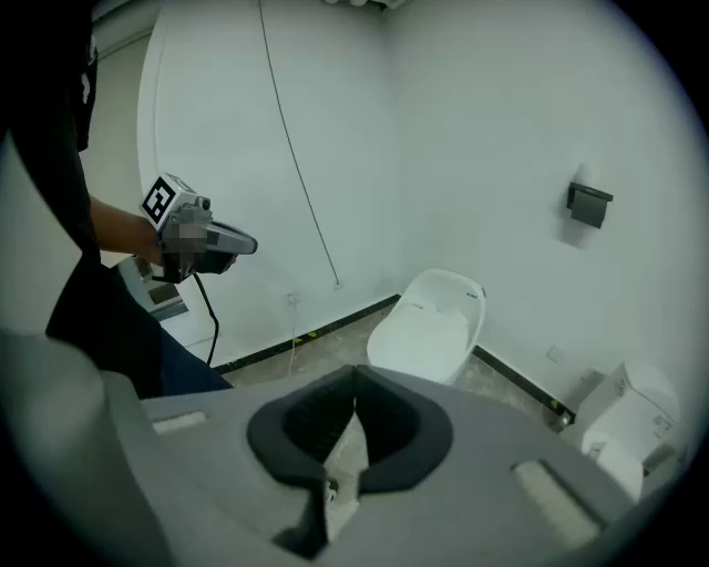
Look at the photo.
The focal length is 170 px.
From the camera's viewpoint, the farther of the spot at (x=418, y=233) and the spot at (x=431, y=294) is the spot at (x=418, y=233).
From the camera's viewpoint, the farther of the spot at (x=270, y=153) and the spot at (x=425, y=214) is the spot at (x=425, y=214).
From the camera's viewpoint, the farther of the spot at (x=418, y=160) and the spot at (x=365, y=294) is the spot at (x=365, y=294).
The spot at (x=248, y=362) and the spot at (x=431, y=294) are 1.33 m apart.
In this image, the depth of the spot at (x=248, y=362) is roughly 1.05 m.
